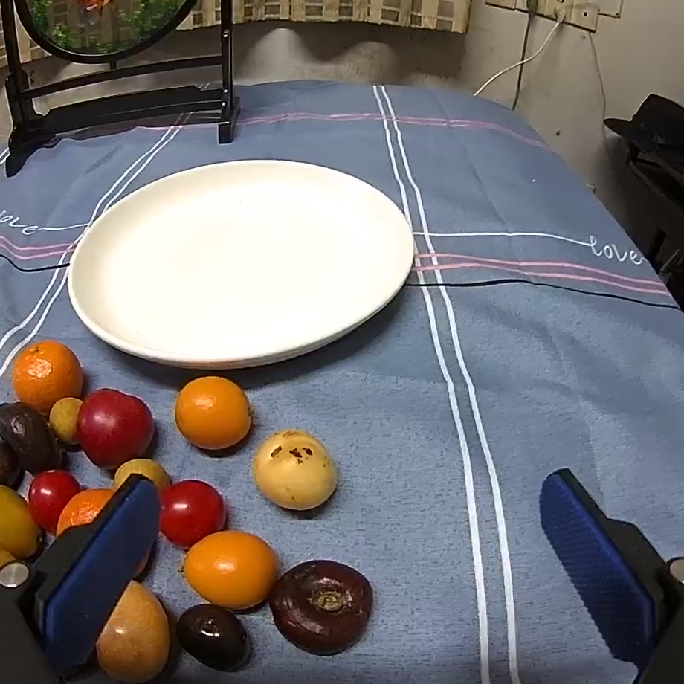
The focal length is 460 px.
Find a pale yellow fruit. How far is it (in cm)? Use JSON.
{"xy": [295, 470], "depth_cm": 19.0}
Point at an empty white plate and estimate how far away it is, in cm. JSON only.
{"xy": [239, 258], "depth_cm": 34.2}
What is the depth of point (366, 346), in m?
0.285
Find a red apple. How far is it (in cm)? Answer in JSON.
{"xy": [114, 427], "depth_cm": 19.9}
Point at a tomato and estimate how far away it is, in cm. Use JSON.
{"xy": [191, 512], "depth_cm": 18.0}
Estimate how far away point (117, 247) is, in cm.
33.1
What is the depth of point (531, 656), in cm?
15.6
